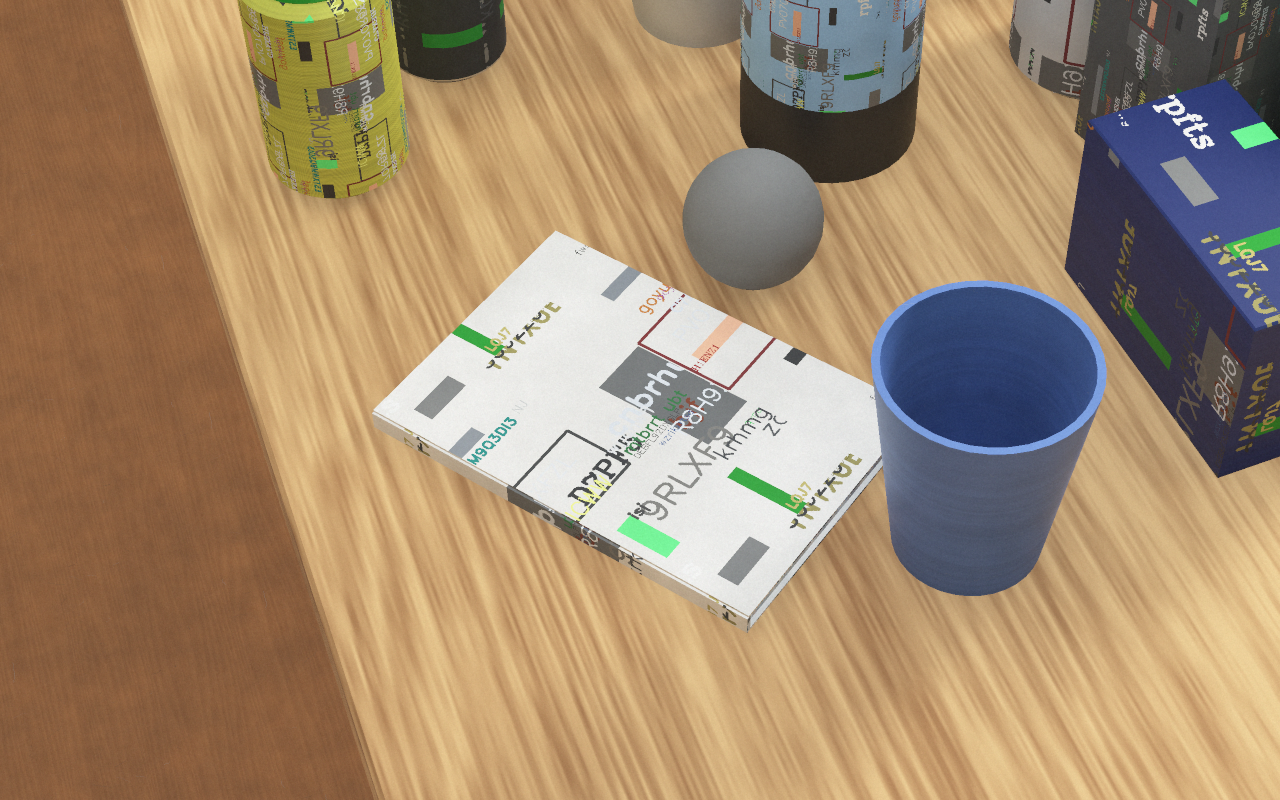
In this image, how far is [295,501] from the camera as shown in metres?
0.892

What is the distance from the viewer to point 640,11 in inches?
41.71

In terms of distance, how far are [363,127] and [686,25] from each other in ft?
0.540

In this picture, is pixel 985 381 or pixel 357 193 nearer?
pixel 985 381

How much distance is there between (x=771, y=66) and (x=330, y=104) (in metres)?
0.180

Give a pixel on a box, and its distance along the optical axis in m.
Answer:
[1189,262], 0.857 m

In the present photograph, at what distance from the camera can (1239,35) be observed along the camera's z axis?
914 millimetres

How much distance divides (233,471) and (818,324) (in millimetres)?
1225

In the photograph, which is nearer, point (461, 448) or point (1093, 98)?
point (461, 448)

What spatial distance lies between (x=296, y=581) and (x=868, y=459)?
1.189 meters

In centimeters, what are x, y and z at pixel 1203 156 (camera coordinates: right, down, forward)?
(21.1, -9.1, 88.5)

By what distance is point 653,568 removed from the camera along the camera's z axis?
85.7cm

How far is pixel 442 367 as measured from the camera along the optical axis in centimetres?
92.3

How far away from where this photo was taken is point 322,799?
6.117 feet

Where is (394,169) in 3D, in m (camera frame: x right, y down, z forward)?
(-0.104, -0.098, 0.998)

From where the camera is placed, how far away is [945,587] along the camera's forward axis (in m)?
0.854

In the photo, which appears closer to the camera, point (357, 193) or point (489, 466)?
point (489, 466)

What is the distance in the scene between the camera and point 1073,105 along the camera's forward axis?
1.028 meters

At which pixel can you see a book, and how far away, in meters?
(645, 426), 0.900 meters
